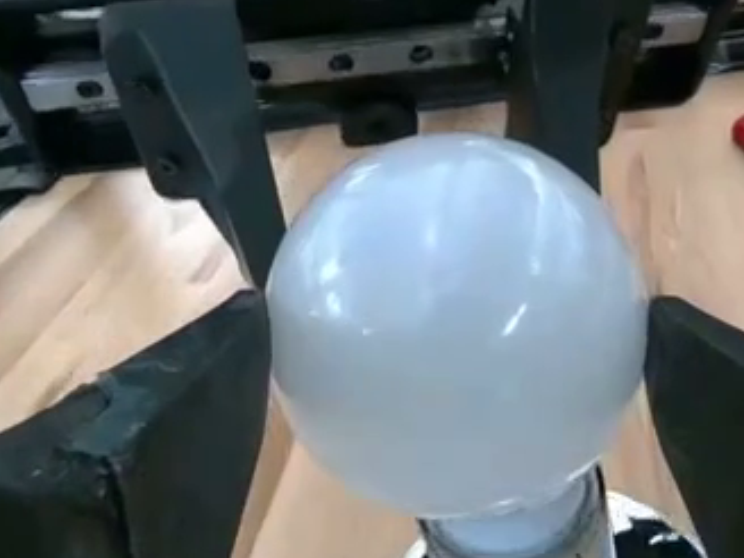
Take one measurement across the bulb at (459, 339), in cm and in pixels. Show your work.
Real span: about 5.2 cm
Opposite edges: (437, 137), (479, 511)
Span in the image = sqrt((479 - 437)^2 + (511 - 137)^2) = 376 px
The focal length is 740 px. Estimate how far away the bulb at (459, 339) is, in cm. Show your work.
Distance = focal length * real span / span in the image = 740 * 5.2 / 376 = 10.2 cm
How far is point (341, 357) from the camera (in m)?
0.10
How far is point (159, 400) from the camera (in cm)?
7.1
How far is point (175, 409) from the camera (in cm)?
7.1
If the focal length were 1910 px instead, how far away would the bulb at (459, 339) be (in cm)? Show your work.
Distance = focal length * real span / span in the image = 1910 * 5.2 / 376 = 26.4 cm
